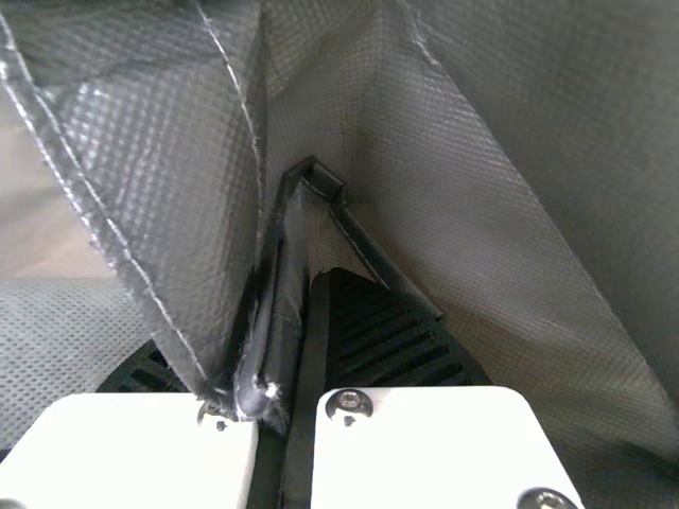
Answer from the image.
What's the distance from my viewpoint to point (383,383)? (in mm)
79 millimetres
